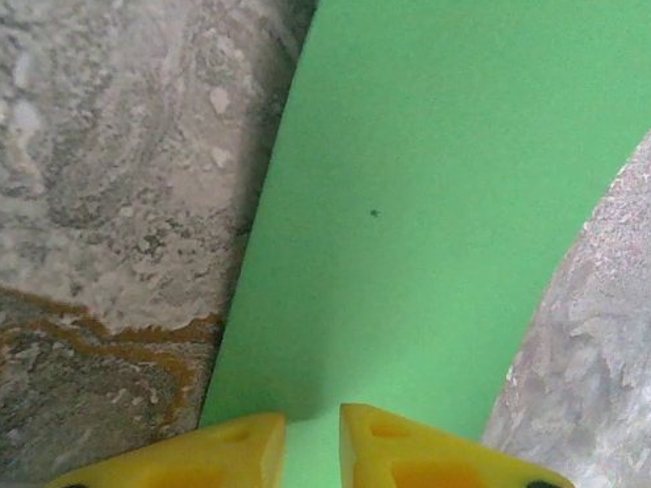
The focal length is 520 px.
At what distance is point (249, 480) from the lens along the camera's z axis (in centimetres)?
6.4

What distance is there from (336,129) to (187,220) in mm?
24

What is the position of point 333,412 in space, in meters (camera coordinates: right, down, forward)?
(0.001, 0.032, 0.100)

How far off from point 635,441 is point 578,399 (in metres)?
0.158

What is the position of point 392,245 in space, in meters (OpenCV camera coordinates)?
(0.011, 0.000, 0.090)

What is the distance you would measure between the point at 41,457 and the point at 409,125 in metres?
0.069

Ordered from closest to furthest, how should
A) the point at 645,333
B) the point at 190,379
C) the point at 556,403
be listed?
the point at 190,379 < the point at 556,403 < the point at 645,333

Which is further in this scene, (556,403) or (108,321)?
(556,403)

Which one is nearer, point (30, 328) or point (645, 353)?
point (30, 328)

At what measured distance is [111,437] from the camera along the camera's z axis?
0.069 m

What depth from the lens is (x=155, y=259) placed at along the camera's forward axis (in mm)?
63

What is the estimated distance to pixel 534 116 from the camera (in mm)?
102

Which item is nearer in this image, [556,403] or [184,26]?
[184,26]

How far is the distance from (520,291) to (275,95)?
9.1 cm

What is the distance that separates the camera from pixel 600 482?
302 mm

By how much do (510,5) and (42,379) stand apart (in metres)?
0.087

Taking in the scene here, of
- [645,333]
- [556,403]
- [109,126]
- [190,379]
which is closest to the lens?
[109,126]

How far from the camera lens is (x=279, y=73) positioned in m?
0.063

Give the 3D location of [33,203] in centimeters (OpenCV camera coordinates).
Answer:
(-3.0, -0.4, 5.1)

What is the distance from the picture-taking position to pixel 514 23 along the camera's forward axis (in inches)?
3.40

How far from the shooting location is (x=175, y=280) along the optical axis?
0.066m

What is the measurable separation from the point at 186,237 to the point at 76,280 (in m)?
0.014

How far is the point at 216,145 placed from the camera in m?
0.062
